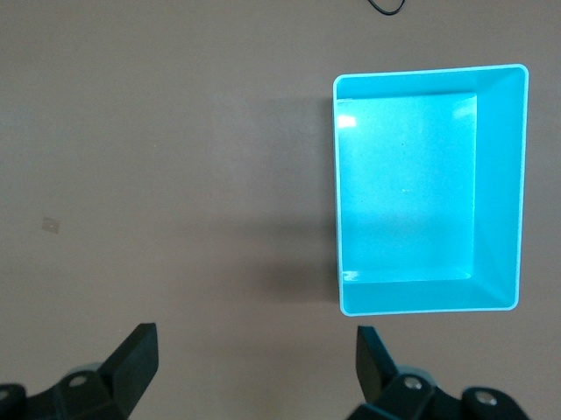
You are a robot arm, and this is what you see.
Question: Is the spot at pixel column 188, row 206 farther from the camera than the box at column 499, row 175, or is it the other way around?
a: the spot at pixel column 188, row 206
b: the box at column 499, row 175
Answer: a

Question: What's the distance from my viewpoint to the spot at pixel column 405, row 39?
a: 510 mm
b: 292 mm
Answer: a

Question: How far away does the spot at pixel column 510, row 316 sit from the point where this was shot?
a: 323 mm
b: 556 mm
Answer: b

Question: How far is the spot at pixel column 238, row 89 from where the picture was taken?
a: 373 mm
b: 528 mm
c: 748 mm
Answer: b

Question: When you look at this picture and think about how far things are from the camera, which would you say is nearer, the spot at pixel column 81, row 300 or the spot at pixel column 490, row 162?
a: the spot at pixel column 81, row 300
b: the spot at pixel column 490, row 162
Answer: b

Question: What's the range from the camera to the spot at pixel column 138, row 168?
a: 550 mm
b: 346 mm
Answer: a

